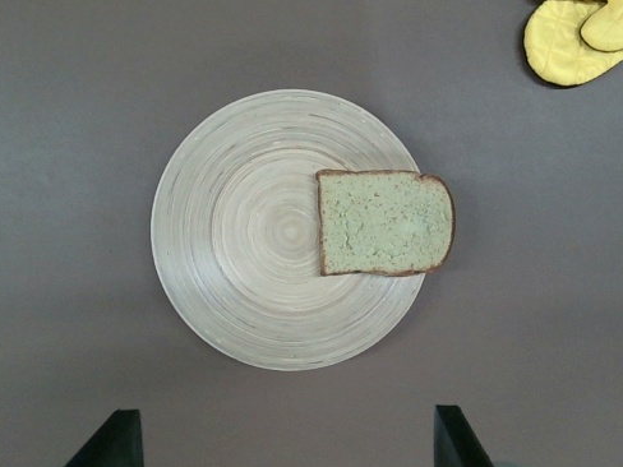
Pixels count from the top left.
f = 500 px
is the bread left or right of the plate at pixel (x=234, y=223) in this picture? right
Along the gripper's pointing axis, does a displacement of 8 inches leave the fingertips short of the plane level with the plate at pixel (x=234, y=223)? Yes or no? Yes.
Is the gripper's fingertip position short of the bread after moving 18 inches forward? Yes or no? No.
